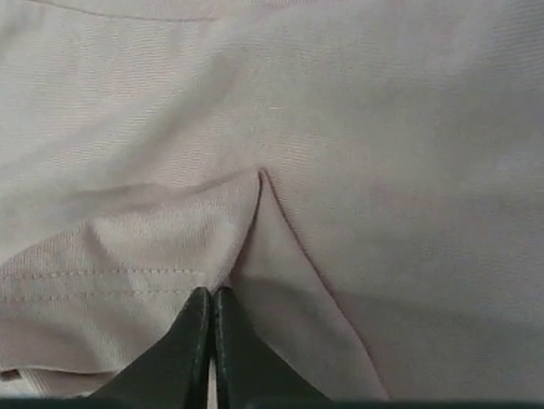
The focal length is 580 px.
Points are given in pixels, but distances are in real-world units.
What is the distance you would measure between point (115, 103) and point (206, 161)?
0.109 feet

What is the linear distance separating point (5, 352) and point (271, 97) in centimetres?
10.1

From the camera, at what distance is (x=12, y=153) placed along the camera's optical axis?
18.9cm

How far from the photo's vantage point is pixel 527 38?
11.1cm

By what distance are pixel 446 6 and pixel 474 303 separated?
0.060 meters

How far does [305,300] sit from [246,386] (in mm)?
60

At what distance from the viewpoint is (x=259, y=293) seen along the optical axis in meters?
0.148

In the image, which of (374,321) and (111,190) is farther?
(111,190)

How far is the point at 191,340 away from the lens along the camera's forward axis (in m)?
0.103

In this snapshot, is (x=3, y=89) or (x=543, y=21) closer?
(x=543, y=21)

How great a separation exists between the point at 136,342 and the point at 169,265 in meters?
0.024

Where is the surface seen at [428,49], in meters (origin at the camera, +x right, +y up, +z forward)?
(0.031, 0.031, 0.119)

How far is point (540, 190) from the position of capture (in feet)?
0.377

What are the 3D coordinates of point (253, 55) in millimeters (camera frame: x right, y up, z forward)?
(-5, 35, 136)

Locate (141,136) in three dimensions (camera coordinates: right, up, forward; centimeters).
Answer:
(-3.5, 1.8, 15.4)

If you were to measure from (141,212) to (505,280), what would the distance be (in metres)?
0.092

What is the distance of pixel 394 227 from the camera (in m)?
0.130

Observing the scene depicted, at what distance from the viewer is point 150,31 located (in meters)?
0.147

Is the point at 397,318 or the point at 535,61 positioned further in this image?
the point at 397,318

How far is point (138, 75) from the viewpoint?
0.500 feet

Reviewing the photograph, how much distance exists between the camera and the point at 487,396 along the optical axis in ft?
0.415

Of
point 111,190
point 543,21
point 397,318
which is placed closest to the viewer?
point 543,21

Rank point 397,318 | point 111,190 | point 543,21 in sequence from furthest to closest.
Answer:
point 111,190, point 397,318, point 543,21
